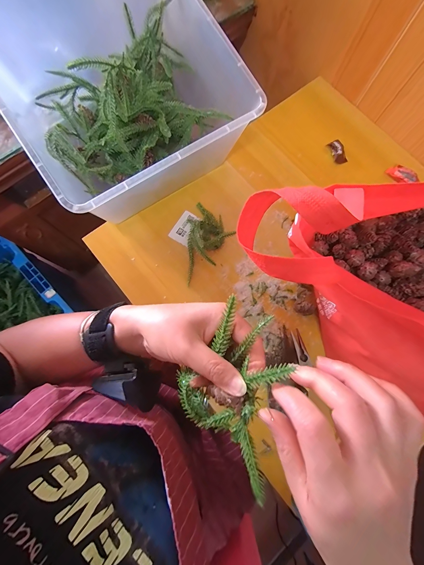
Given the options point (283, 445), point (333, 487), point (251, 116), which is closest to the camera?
point (333, 487)

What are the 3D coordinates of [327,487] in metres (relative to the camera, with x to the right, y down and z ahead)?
(0.061, 0.109, 0.126)

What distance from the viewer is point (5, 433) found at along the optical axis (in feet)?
0.543

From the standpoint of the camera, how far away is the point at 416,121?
0.435 meters

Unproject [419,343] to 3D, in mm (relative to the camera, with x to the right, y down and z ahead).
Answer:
(236, 69, 270)

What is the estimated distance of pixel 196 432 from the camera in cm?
38.6

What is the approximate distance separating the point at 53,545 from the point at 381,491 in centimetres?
20.0

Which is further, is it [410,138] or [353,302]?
[410,138]

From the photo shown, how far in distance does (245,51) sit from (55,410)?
0.849m

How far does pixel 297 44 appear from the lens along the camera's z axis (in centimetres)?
51.2

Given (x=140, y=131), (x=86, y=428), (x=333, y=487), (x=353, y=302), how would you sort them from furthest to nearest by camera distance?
(x=140, y=131) → (x=353, y=302) → (x=86, y=428) → (x=333, y=487)

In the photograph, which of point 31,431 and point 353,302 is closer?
point 31,431

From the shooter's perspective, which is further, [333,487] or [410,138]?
[410,138]

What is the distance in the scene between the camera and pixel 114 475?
0.192 meters

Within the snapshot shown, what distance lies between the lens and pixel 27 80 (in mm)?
408

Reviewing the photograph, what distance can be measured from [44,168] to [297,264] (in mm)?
301

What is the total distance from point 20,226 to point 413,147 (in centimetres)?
86.1

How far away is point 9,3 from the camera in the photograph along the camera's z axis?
0.310 m

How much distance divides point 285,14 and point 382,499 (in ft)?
2.527

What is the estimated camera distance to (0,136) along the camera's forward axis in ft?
1.361

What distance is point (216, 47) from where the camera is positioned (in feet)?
1.127

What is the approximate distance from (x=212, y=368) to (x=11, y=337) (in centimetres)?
23.8

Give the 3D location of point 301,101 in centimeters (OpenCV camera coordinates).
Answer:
(18.6, -37.8, 49.6)
